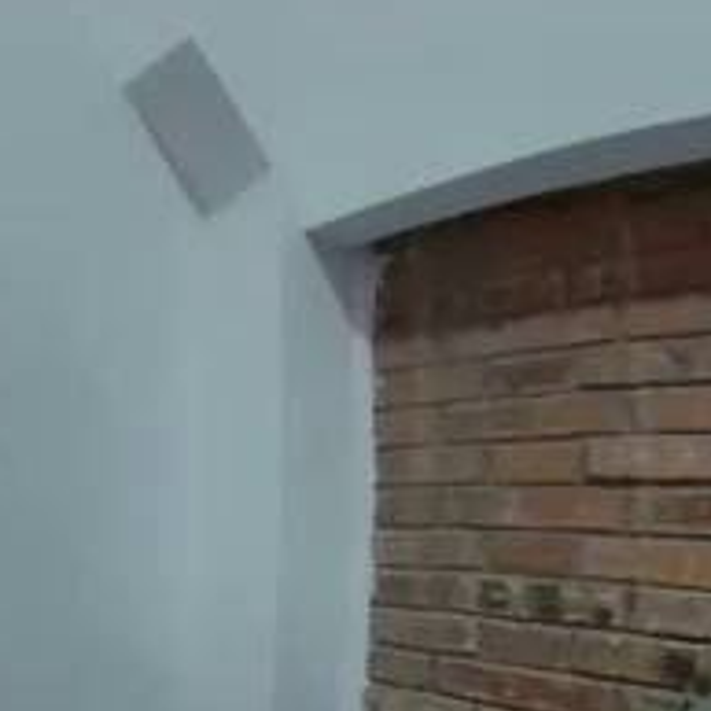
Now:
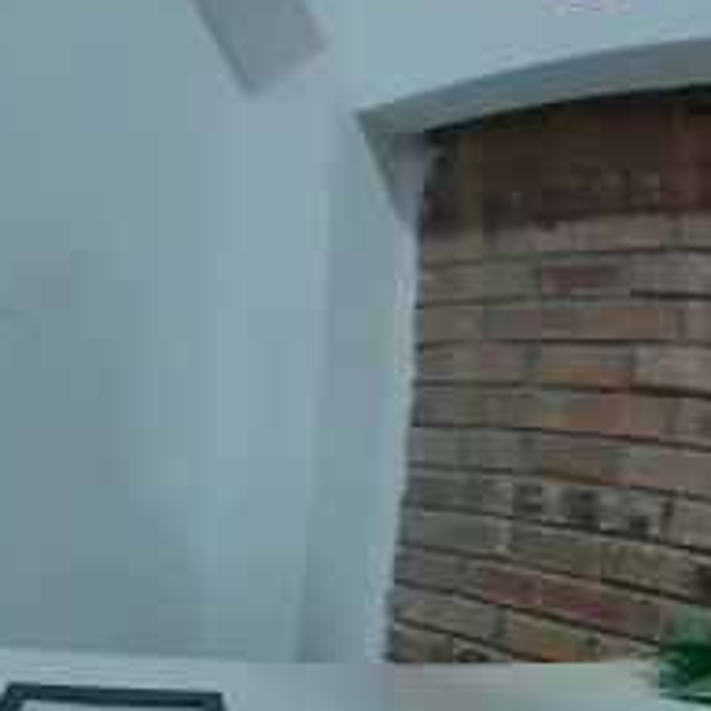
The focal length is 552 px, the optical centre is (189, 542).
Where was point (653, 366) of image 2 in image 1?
[606, 457]
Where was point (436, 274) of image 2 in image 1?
[391, 379]
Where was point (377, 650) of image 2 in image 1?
out of view
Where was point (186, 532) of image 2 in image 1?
[158, 646]
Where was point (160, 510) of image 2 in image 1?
[131, 627]
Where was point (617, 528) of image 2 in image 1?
[581, 620]
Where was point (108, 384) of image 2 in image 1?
[75, 511]
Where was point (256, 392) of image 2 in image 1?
[220, 507]
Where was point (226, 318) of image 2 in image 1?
[189, 437]
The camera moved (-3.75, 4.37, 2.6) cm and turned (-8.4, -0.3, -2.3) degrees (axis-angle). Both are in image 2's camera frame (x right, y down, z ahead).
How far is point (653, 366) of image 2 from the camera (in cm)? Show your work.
Match in image 1: (606, 457)
Lens distortion: too large to triangulate
Depth ≈ 53.2 cm
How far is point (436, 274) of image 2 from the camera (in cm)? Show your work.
Match in image 1: (391, 379)
Lens distortion: too large to triangulate
Depth ≈ 72.5 cm
